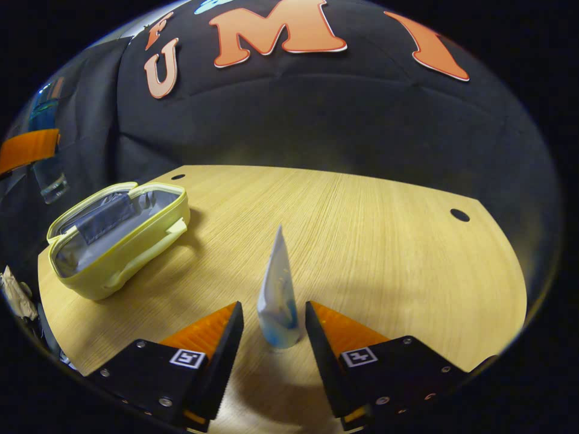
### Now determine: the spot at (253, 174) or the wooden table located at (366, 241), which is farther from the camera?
the spot at (253, 174)

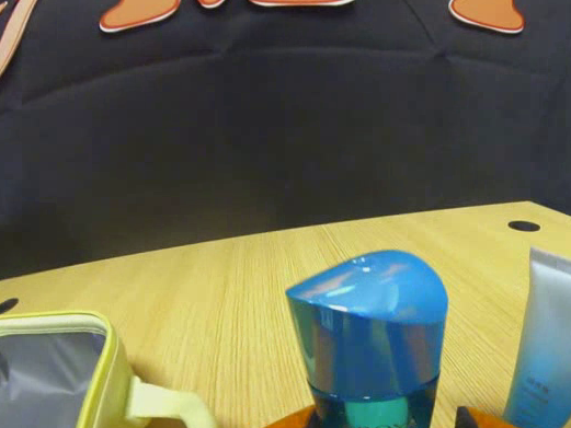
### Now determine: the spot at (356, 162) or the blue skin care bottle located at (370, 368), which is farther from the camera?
the spot at (356, 162)

